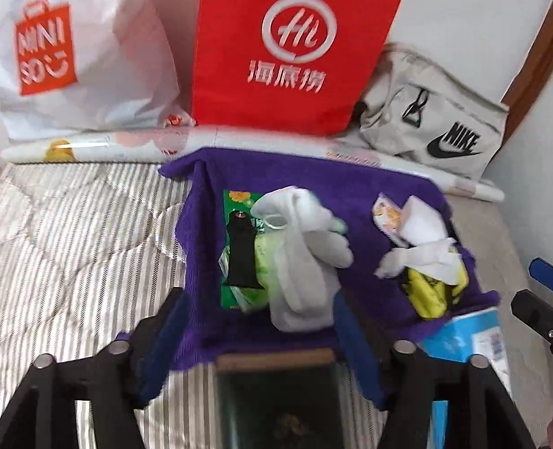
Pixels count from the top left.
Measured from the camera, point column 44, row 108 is 7.9 inches away.
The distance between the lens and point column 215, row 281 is 8.6 inches.
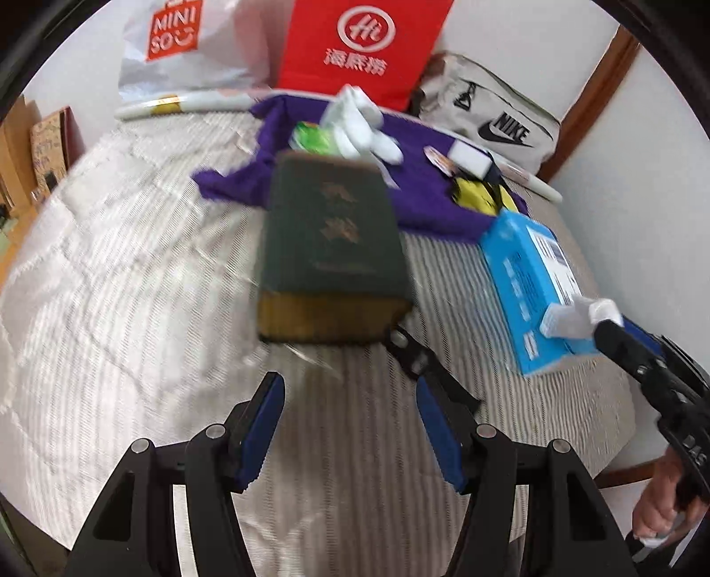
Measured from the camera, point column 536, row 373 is 7.9 inches away.
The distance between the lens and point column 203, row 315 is 6.3 inches.
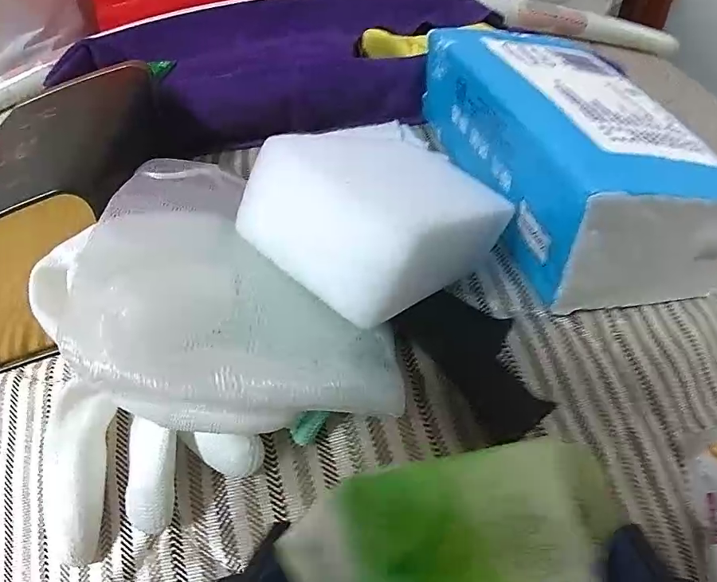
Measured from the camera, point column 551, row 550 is 3.2 inches away.
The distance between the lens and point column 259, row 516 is 4.7 inches.
